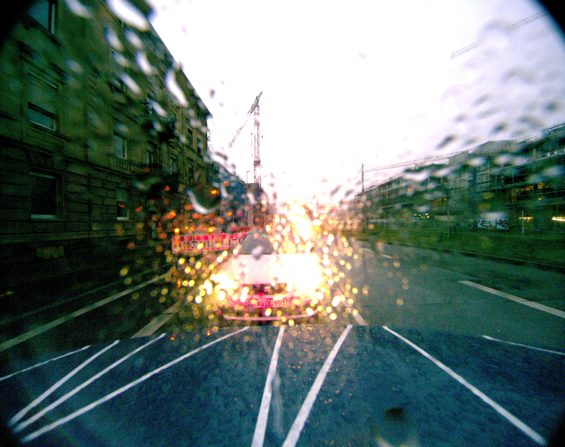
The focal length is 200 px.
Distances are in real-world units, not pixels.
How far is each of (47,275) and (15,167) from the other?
4141 mm

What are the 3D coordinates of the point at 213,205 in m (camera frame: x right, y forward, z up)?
(-8.84, 24.97, 2.60)

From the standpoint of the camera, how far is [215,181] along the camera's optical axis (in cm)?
2686

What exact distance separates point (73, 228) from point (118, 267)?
335 cm

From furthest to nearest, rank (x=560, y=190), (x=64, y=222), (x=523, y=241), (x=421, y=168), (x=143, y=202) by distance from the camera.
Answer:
(x=421, y=168) → (x=560, y=190) → (x=523, y=241) → (x=143, y=202) → (x=64, y=222)

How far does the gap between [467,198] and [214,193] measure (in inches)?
2410

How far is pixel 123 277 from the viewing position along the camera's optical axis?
21.8 feet

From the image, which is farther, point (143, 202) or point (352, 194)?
point (352, 194)

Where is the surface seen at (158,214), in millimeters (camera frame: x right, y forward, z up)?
(-9814, 15576, 843)

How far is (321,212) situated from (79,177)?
57186mm

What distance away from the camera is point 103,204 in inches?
402

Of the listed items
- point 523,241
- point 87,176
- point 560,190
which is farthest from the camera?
point 560,190

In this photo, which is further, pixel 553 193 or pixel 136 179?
pixel 553 193

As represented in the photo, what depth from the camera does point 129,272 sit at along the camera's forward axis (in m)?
7.21

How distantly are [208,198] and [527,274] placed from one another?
2510 cm

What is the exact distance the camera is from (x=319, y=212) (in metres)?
67.4

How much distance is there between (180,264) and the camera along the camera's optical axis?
33.7ft

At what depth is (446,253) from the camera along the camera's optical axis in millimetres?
8625

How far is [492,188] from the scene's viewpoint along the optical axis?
146 ft

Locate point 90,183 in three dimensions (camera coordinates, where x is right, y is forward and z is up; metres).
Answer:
(-9.29, 9.53, 2.03)

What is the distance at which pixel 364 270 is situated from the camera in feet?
21.8

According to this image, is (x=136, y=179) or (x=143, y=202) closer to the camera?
(x=136, y=179)

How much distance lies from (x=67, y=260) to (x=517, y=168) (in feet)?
215
